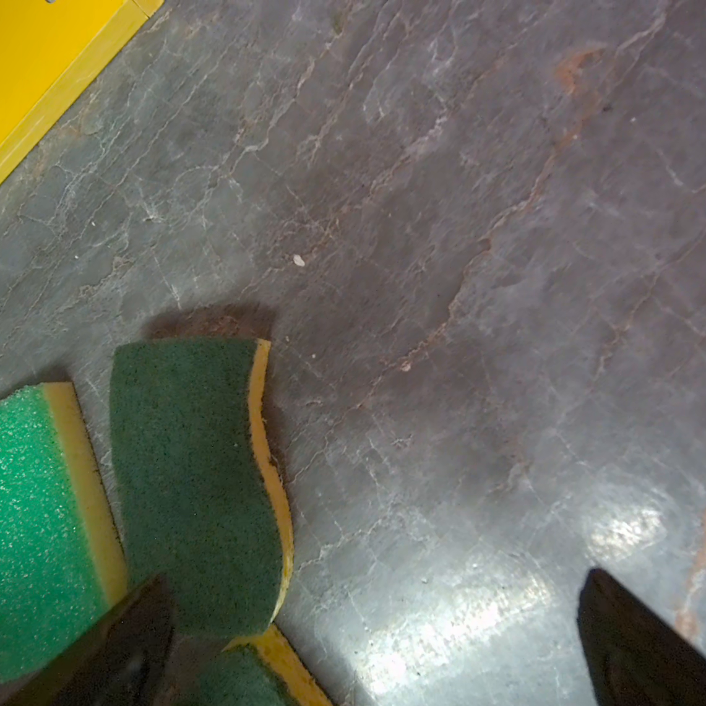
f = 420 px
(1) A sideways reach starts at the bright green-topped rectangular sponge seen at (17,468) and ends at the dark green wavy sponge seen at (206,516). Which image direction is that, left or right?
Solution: right
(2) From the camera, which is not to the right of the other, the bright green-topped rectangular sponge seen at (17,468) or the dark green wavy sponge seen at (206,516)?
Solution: the bright green-topped rectangular sponge
